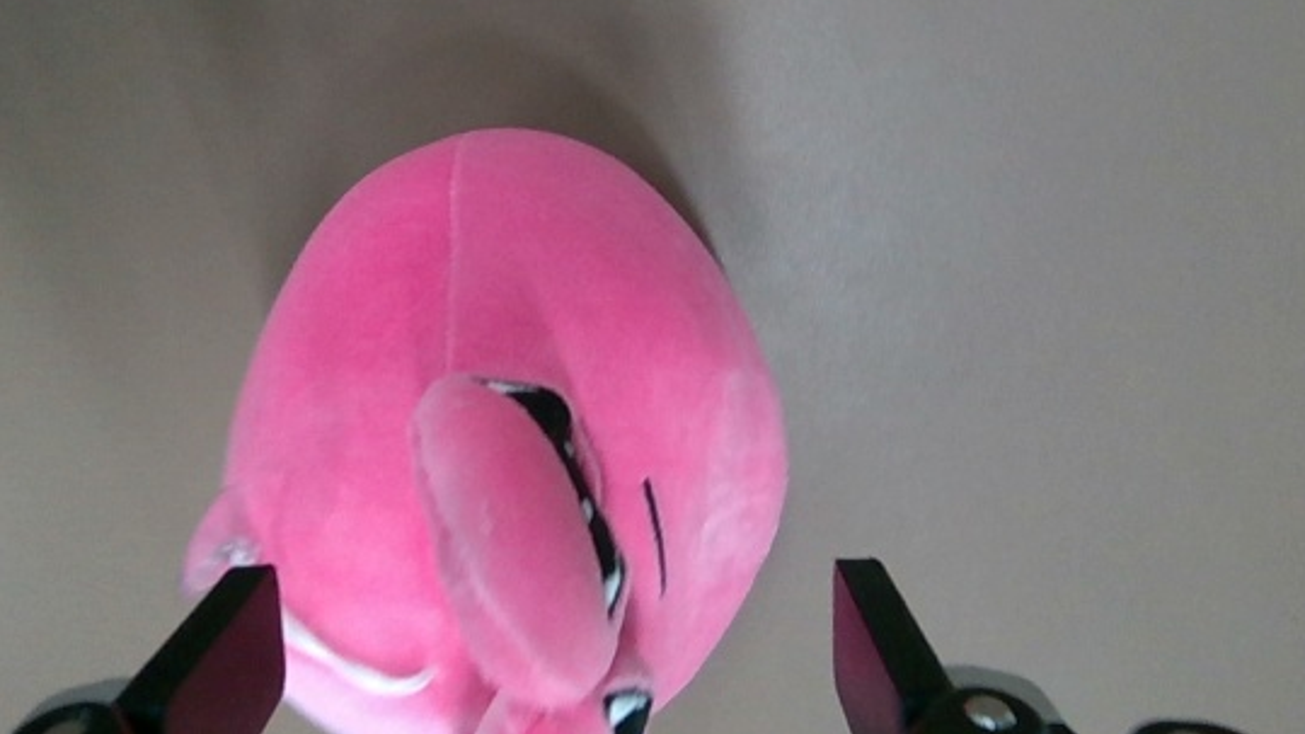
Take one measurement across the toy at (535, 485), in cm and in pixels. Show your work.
Actual size ≈ 14.5 cm
Edge pixels: (261, 337), (742, 598)
Size in the image = sqrt((742 - 261)^2 + (598 - 337)^2) = 547 px
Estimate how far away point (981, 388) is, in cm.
31.9
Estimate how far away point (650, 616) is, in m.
0.21
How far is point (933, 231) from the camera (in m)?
0.31
